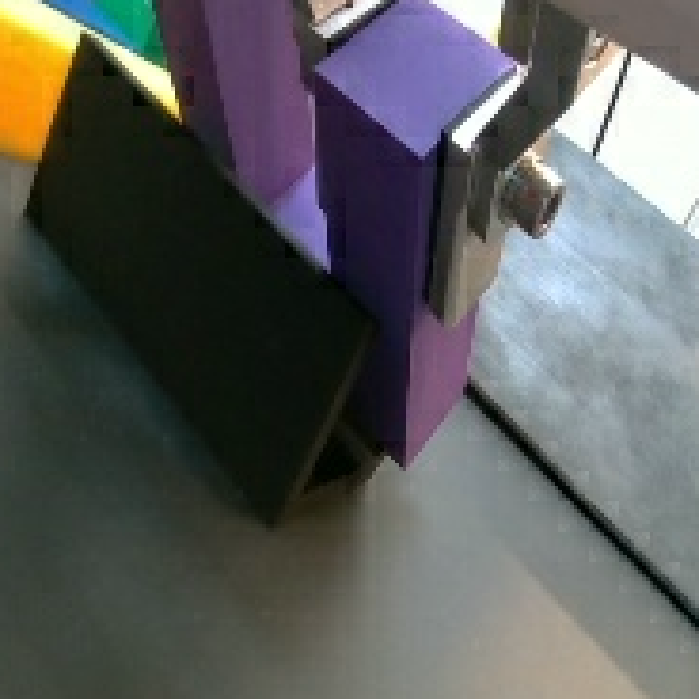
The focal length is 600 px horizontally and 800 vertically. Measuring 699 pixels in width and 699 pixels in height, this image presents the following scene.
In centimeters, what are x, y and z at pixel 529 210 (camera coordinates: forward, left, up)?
(10.6, -3.2, 1.9)

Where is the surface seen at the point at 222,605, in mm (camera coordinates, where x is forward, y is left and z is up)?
(124, 27, -40)

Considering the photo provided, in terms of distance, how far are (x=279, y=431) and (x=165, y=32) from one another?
8.5cm

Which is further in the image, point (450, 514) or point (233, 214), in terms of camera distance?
point (450, 514)

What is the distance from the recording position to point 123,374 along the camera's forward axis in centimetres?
16.4

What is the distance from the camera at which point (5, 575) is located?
0.330 ft

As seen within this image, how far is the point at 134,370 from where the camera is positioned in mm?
169

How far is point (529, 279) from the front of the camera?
0.399 metres

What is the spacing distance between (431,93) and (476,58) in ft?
0.040

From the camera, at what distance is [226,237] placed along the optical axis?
0.159 metres

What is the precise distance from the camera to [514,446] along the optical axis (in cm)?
35.2

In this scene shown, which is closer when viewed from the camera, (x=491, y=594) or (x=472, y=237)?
(x=472, y=237)

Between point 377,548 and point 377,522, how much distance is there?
0.012m

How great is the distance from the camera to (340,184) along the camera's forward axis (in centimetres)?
12.7

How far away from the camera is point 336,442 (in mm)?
193

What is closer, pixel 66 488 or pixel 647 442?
pixel 66 488

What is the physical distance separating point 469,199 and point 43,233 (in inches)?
5.72

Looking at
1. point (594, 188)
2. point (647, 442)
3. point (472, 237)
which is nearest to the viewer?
point (472, 237)

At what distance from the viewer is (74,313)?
171 millimetres

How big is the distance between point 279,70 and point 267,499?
3.51 inches

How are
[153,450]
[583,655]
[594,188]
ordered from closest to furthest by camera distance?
1. [153,450]
2. [583,655]
3. [594,188]

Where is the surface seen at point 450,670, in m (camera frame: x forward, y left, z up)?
(0.154, -0.026, -0.063)
